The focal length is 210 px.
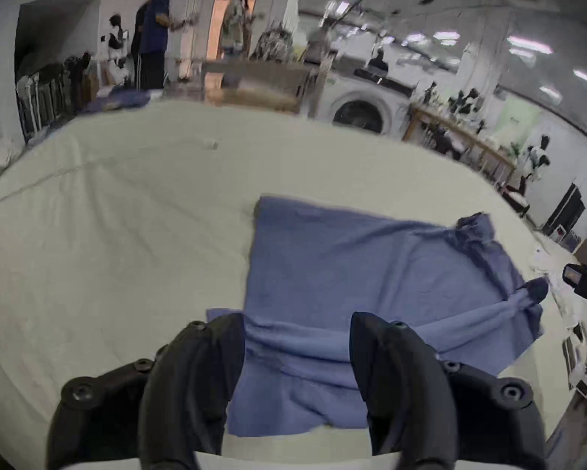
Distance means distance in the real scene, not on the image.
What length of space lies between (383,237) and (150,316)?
13.40 inches

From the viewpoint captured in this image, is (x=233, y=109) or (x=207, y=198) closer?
(x=207, y=198)

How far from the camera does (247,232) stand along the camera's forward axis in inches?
11.06

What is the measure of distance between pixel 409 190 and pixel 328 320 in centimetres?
41.5

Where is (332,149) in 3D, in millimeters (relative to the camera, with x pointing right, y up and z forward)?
(106, 234, 545)

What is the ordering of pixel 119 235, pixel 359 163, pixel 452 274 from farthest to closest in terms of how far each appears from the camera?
1. pixel 359 163
2. pixel 452 274
3. pixel 119 235

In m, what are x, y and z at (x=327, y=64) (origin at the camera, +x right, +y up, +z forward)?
(0.203, 1.011, 0.988)

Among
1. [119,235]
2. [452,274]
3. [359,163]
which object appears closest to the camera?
[119,235]

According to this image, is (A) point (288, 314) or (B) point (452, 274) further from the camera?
(B) point (452, 274)

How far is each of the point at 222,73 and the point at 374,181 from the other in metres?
1.326

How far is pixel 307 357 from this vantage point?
191mm

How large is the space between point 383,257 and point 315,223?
0.115 metres

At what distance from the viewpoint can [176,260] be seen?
226mm

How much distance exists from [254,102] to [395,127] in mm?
998

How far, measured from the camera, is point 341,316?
0.750 ft

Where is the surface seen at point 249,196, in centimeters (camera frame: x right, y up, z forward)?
(-7.0, 6.1, 33.1)

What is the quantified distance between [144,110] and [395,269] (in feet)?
2.802

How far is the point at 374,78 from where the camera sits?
0.988 meters

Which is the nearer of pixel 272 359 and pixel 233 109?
pixel 272 359

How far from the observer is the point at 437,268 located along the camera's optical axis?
308 mm

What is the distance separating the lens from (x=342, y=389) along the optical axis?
17.3 centimetres

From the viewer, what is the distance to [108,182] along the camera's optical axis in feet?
0.896

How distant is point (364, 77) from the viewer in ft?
3.244
